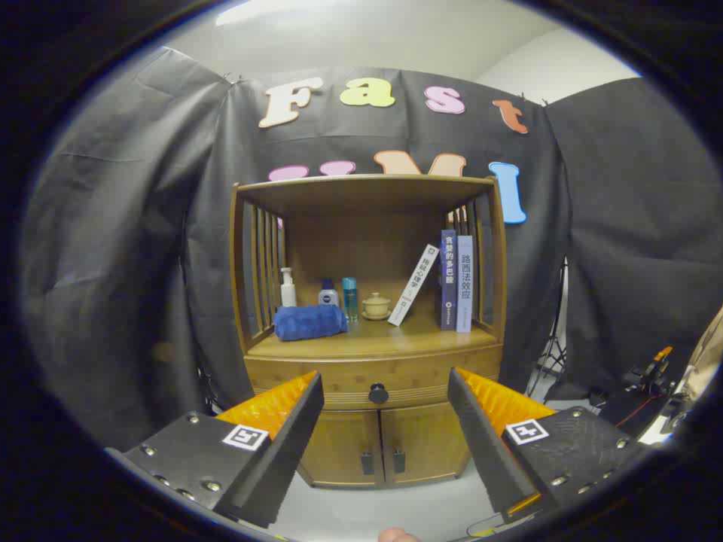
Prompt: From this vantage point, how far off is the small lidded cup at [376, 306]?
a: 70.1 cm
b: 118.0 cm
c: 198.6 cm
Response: a: 70.1 cm

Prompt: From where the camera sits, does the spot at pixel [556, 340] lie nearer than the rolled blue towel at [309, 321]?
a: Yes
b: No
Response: b: No

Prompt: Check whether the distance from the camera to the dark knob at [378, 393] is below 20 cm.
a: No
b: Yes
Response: a: No

